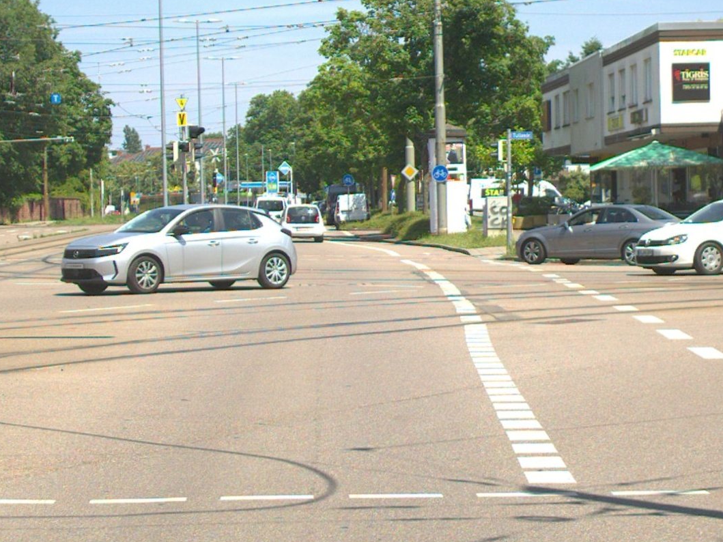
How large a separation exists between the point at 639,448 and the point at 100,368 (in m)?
7.99

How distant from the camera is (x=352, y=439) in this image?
14810mm

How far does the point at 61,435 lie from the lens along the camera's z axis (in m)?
15.3

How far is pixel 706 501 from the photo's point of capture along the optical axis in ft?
38.7

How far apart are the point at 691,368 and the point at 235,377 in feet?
13.0

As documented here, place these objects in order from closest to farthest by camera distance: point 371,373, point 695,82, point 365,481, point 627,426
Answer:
point 365,481
point 627,426
point 371,373
point 695,82

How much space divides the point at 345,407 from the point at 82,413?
75.0 inches

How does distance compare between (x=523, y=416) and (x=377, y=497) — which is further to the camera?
(x=523, y=416)

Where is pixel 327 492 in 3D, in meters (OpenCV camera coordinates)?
(-0.18, 1.15, 12.27)

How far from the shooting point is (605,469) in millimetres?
13111

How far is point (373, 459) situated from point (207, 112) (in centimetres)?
5245

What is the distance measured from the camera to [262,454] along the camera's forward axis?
46.1ft

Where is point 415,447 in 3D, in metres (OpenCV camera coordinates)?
(0.33, 1.07, 14.35)

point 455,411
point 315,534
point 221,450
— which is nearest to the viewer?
point 315,534

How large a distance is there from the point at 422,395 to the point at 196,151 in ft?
158

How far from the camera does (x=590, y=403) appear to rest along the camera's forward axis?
56.5 ft

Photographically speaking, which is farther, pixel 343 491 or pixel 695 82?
pixel 695 82

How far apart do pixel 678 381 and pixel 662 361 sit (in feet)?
8.27

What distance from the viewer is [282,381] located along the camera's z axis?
19428 mm

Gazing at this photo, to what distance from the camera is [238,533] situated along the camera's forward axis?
35.8 feet

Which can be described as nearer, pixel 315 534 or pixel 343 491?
pixel 315 534

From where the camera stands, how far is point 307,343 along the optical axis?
2448cm

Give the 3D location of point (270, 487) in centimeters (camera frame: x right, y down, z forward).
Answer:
(-48, 113, 1229)
